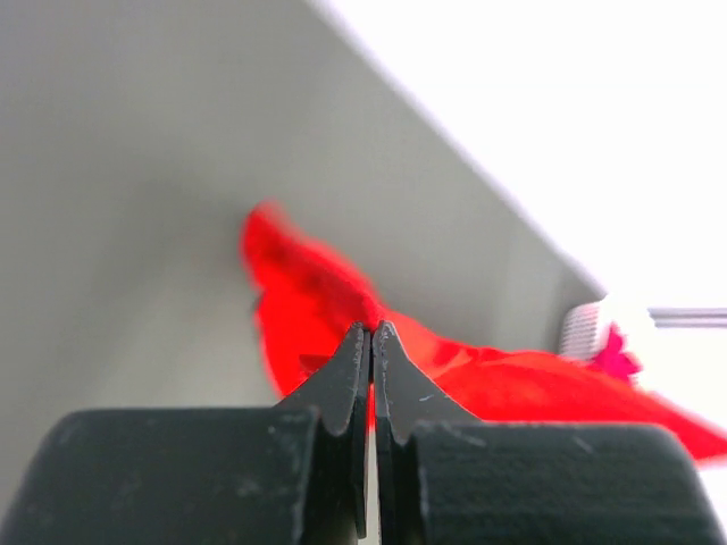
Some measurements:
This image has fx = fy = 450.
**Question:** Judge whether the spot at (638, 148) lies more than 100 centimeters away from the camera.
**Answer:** no

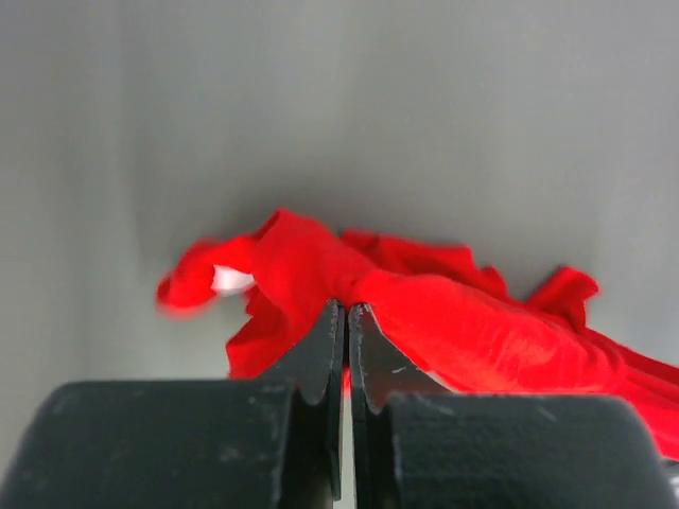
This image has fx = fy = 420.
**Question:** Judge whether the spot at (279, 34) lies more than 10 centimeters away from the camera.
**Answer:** yes

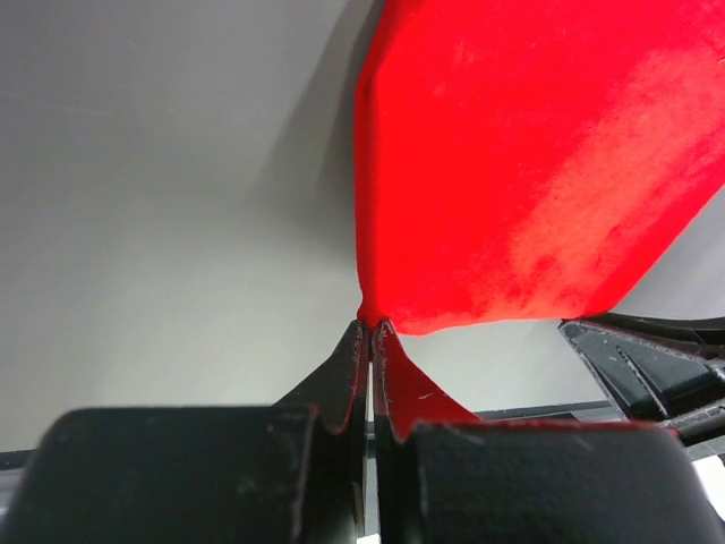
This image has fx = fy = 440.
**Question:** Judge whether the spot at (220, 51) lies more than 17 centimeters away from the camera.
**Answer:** no

